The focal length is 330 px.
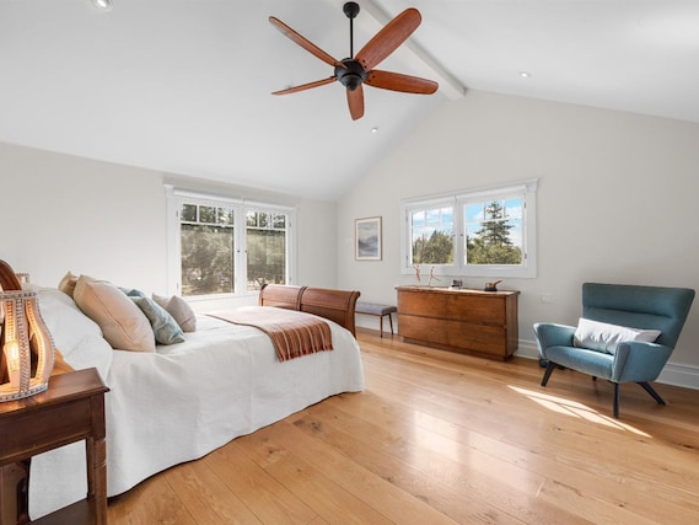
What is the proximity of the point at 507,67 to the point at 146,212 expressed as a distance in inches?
168

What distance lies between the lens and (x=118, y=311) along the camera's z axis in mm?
1888

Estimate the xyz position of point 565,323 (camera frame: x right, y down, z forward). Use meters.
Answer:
(2.39, 0.68, 3.54)

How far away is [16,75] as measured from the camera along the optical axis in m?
2.68

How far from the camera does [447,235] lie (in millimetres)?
4557

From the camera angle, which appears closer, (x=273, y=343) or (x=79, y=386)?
(x=79, y=386)

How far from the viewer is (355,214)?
18.9ft

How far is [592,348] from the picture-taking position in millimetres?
2684

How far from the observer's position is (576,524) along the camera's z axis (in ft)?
4.56

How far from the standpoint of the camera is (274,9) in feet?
8.85

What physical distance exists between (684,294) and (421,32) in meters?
3.05

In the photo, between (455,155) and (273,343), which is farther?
(455,155)

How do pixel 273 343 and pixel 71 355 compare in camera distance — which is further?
pixel 273 343

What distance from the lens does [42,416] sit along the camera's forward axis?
108 cm

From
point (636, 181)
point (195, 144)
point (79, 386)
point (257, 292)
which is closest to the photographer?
point (79, 386)

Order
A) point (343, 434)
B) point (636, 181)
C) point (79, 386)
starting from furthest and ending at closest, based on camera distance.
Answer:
point (636, 181), point (343, 434), point (79, 386)

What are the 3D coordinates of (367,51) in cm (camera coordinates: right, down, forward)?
(12, -135, 209)

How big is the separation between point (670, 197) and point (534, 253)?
126cm

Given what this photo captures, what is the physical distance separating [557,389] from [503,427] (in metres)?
0.98

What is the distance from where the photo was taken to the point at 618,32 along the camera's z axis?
78.8 inches

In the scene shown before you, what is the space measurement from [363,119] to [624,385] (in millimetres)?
4042

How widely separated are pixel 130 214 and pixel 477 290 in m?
4.21

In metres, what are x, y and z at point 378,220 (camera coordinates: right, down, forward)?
(0.49, -0.68, 5.35)
